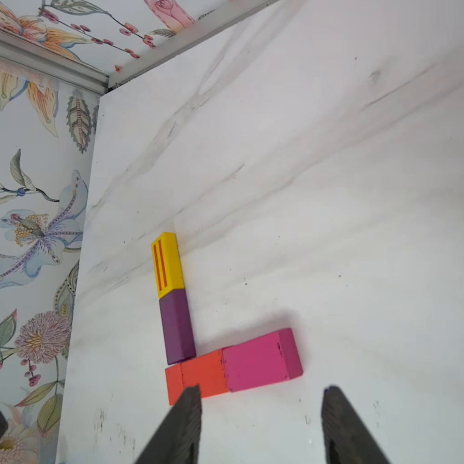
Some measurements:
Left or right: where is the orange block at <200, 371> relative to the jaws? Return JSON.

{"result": "left"}

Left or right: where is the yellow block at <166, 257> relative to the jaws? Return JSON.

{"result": "left"}

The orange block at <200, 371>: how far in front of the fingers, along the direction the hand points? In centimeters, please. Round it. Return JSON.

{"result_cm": 11}

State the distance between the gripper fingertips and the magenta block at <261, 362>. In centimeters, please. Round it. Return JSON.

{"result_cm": 11}

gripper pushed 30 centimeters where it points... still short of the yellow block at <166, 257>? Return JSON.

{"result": false}

